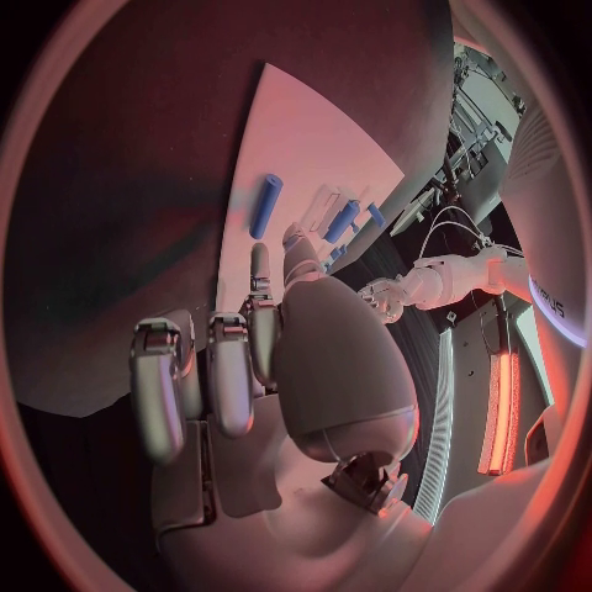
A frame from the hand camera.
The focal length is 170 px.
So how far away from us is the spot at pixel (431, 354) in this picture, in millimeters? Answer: 1829 mm
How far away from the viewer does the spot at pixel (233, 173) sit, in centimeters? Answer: 10.1 cm
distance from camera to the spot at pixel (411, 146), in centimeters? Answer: 20.5 cm
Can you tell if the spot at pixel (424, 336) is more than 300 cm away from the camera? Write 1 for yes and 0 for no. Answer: 0
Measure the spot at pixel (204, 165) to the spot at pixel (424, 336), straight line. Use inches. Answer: 106.7 in
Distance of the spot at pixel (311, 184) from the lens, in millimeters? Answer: 157 mm
